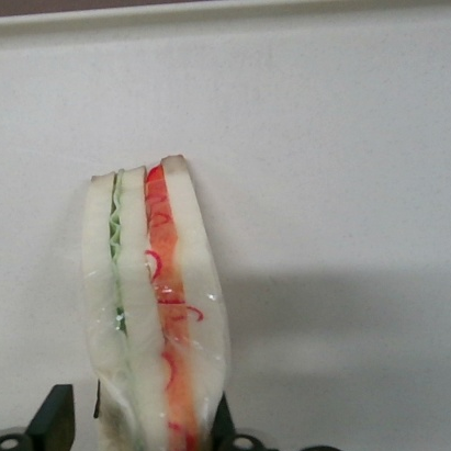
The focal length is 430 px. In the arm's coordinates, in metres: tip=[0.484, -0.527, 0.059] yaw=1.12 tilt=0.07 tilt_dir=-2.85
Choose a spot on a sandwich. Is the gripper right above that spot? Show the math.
Sandwich: at (153, 329)
Where the gripper would land: (140, 405)
Gap right in the picture ~ 0.007 m
Gap up in the picture ~ 0.034 m
Picture right, in the arm's axes = (cos(yaw), sin(yaw)) = (cos(1.12), sin(1.12)) = (0.436, 0.900)
Picture up, in the arm's axes = (-sin(yaw), cos(yaw)) = (-0.900, 0.436)
Move = gap right * picture right + gap up * picture up = 0.007 * (0.436, 0.900) + 0.034 * (-0.900, 0.436) = (-0.028, 0.021) m
New position = tip + move = (0.484, -0.527) + (-0.028, 0.021) = (0.456, -0.506) m
Length of the move = sqrt((-0.028)**2 + 0.021**2) = 0.035 m
Lined up (within 0.02 m)? 0.035 >= 0.02, so no
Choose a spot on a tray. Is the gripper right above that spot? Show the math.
Tray: at (389, 220)
Where the gripper would land: (140, 405)
Gap right in the picture ~ 0.115 m
Gap up in the picture ~ 0.069 m
Picture right, in the arm's axes = (cos(yaw), sin(yaw)) = (cos(1.12), sin(1.12)) = (0.436, 0.900)
Picture up, in the arm's axes = (-sin(yaw), cos(yaw)) = (-0.900, 0.436)
Move = gap right * picture right + gap up * picture up = 0.115 * (0.436, 0.900) + 0.069 * (-0.900, 0.436) = (-0.012, 0.134) m
New position = tip + move = (0.484, -0.527) + (-0.012, 0.134) = (0.472, -0.393) m
Length of the move = sqrt((-0.012)**2 + 0.134**2) = 0.135 m
Lined up (within 0.02 m)? 0.135 >= 0.02, so no
